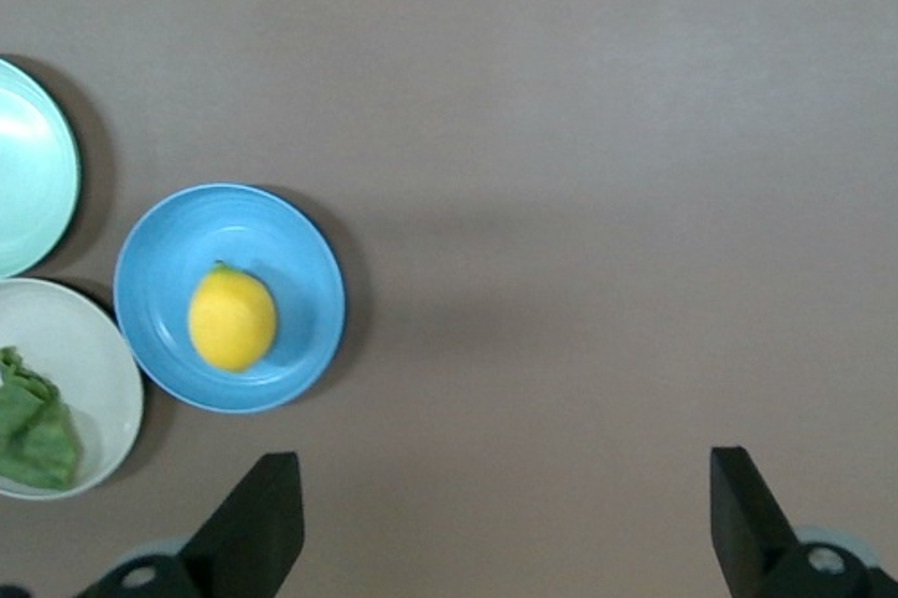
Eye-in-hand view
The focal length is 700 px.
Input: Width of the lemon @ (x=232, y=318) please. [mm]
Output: About 73 millimetres
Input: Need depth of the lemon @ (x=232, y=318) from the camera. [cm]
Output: About 55.0 centimetres
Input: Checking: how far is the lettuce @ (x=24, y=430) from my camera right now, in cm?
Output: About 61.0 centimetres
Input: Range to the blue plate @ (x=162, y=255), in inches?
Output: About 23.5 inches
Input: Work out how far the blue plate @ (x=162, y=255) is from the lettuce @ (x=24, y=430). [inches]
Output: About 8.0 inches
